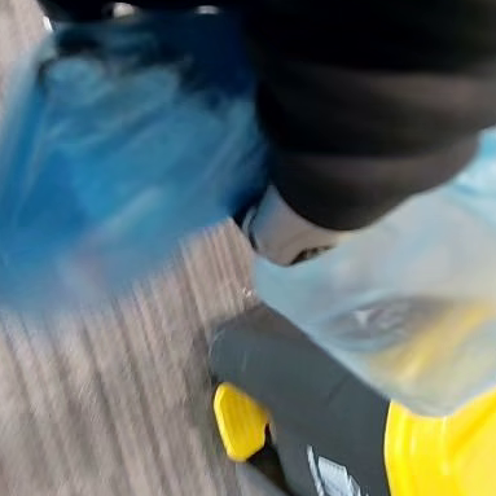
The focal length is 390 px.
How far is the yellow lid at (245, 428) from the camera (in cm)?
60.7
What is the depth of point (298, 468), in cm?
47.6
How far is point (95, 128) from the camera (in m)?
0.079
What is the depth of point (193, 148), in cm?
8.4
